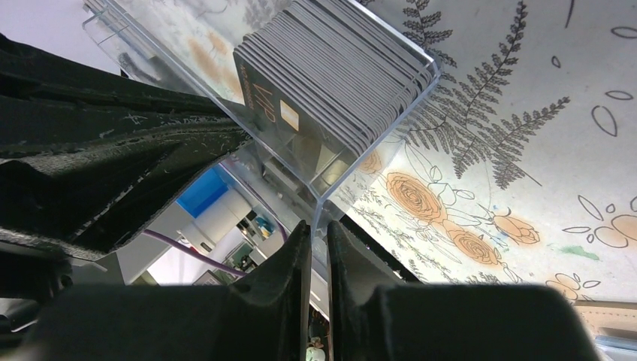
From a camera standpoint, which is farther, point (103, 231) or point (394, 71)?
point (103, 231)

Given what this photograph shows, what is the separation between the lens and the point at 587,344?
1.22 inches

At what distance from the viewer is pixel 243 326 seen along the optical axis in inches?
1.38

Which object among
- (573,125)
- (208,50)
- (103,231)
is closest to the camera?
(573,125)

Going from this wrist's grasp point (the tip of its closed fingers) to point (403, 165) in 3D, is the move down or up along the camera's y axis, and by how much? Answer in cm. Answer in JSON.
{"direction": "up", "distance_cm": 2.8}

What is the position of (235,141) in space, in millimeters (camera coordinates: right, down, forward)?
(-37, -19, 139)

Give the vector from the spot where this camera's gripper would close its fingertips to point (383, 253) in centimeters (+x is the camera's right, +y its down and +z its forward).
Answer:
(5.9, 4.7, 15.4)

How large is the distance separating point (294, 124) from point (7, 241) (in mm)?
91

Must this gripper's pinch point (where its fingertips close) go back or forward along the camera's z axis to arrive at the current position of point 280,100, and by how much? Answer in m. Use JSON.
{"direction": "back", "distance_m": 0.043}

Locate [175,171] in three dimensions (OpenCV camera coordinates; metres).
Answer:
(-0.060, -0.005, 0.134)

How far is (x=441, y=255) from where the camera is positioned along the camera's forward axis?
21.5 cm

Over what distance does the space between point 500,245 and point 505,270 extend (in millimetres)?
22

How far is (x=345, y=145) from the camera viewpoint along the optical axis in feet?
0.312

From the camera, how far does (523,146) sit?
10.7 cm

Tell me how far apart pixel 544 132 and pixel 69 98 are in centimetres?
14.2

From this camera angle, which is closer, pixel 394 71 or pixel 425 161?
pixel 394 71

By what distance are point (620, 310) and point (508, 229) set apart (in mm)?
48

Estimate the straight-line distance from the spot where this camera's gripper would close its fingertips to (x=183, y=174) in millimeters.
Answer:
63

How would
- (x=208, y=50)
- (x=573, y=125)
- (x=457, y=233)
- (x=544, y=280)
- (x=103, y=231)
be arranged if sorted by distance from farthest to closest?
(x=208, y=50)
(x=457, y=233)
(x=544, y=280)
(x=103, y=231)
(x=573, y=125)

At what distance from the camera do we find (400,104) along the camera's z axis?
3.95 inches

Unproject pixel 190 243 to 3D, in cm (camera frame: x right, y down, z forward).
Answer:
(-30.4, 13.7, 75.0)

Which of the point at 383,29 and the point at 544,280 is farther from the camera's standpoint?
the point at 544,280

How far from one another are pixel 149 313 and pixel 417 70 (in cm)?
10.0

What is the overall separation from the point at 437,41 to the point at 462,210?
0.089m

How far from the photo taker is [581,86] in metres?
0.082

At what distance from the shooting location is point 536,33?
0.264 feet

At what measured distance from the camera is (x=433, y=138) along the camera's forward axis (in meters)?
0.137
